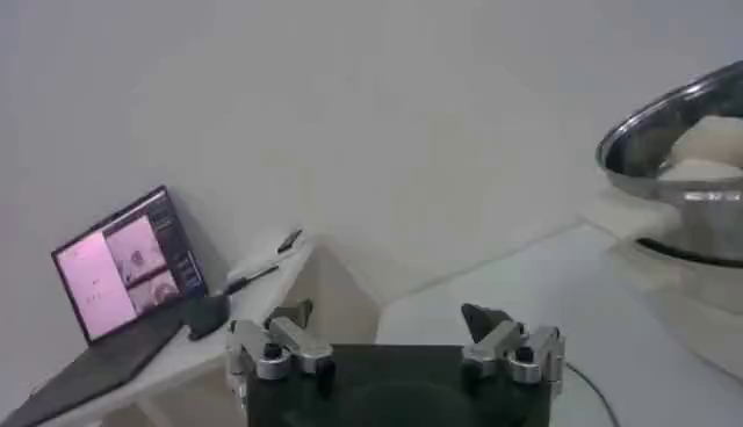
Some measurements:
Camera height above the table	39.0 centimeters
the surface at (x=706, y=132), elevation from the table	18.9 centimeters
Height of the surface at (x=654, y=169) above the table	16.0 centimeters
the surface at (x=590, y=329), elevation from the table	0.0 centimeters
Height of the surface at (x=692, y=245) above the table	16.7 centimeters
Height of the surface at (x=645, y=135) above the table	19.6 centimeters
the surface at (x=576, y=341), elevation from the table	0.0 centimeters
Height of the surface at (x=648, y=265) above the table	13.7 centimeters
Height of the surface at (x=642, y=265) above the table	13.6 centimeters
